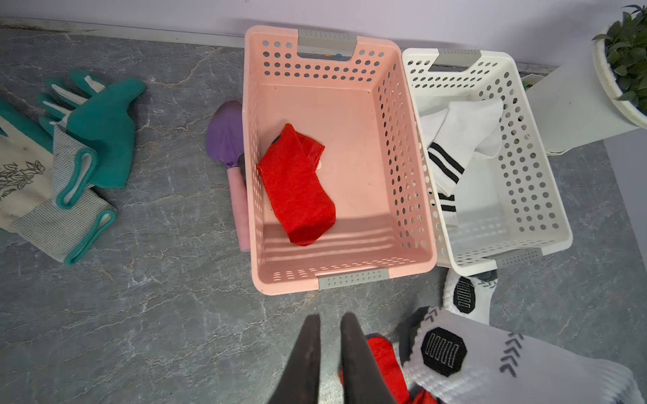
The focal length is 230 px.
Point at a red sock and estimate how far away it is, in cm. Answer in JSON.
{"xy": [302, 204], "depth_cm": 30.5}
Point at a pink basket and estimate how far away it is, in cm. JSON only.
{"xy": [344, 103], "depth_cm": 37.7}
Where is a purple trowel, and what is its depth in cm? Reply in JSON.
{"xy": [225, 149], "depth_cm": 30.2}
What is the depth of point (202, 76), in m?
0.340
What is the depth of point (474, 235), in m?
0.382
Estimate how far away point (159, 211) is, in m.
0.292
